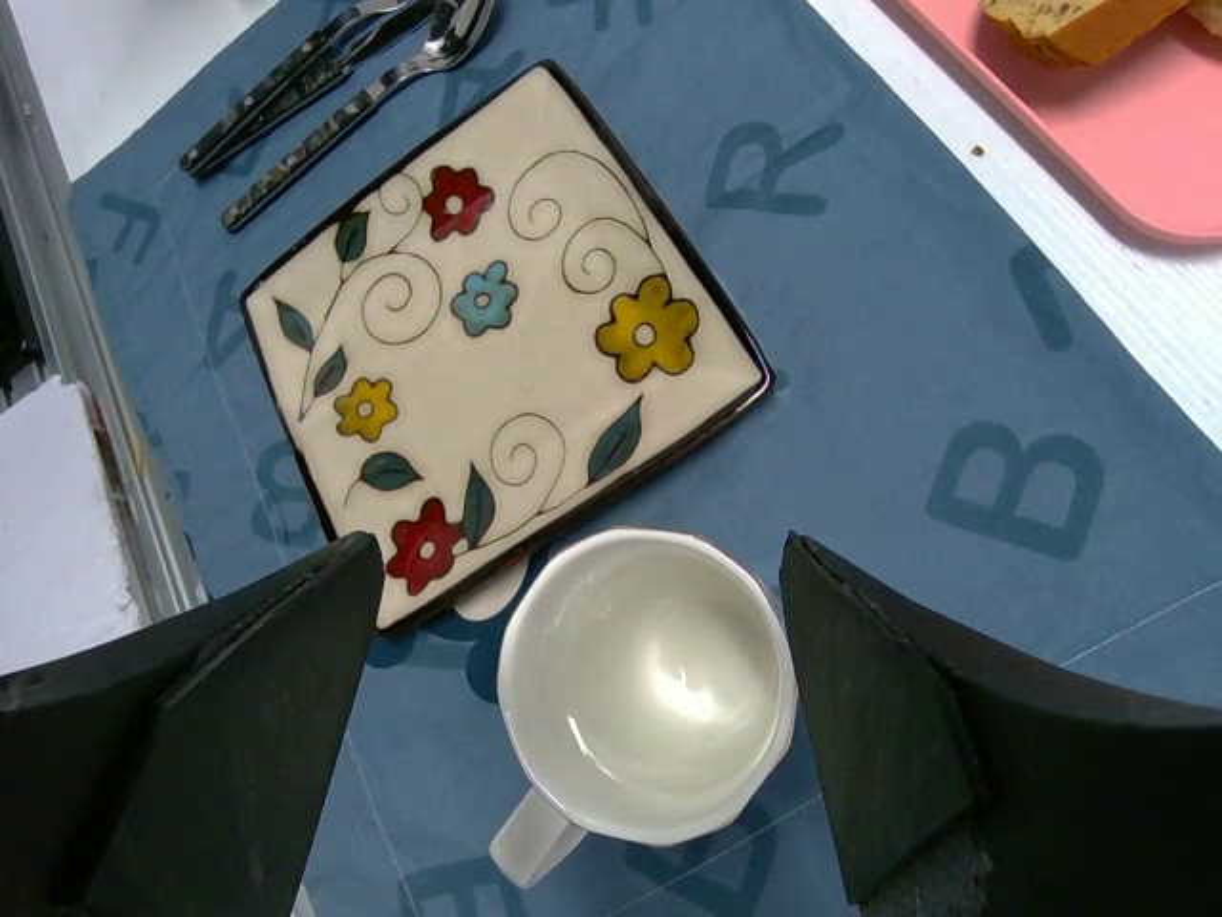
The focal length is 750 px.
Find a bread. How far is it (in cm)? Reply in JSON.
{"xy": [1072, 33], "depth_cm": 27.2}
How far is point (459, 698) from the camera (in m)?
0.335
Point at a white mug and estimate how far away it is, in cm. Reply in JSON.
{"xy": [646, 686], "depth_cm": 23.6}
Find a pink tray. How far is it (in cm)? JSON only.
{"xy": [1131, 123], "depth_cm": 29.4}
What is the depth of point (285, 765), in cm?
10.4
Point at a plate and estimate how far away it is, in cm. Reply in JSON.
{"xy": [503, 335], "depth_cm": 35.6}
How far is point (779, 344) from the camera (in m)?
0.322
